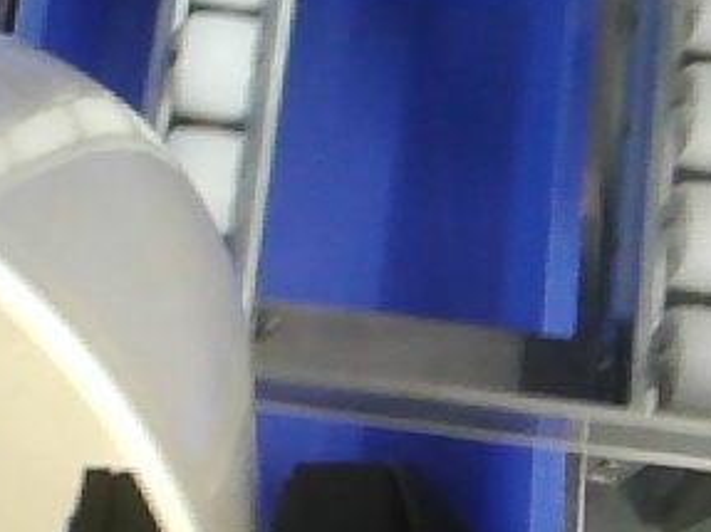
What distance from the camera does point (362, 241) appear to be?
2.875ft

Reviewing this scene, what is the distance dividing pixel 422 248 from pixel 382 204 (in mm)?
43

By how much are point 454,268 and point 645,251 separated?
0.524 meters

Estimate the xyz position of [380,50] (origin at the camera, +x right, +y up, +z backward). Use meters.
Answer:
(0.018, 0.161, -0.912)

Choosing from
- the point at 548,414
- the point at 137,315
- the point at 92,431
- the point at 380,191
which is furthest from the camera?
the point at 380,191

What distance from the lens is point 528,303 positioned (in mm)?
785

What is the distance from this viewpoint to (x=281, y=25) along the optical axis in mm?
361

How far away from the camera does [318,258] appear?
2.861 feet

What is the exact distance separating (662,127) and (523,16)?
524 millimetres

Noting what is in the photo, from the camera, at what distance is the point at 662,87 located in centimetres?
36.8

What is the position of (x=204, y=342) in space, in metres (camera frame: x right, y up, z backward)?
(-0.014, -0.007, -0.109)

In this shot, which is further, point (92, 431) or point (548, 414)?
point (548, 414)

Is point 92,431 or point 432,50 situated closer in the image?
point 92,431

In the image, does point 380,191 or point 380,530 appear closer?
point 380,530

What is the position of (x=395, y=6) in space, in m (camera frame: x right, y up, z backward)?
(0.029, 0.191, -0.901)

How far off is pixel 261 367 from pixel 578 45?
481 mm

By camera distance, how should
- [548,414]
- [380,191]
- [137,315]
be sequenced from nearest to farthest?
[137,315]
[548,414]
[380,191]

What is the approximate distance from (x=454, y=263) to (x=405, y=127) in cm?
10.8

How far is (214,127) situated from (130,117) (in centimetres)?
21.1

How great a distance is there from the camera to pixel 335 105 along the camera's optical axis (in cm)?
90.0

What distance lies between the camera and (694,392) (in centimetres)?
33.3

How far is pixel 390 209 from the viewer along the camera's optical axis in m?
0.883

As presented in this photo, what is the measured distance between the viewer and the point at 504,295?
857mm
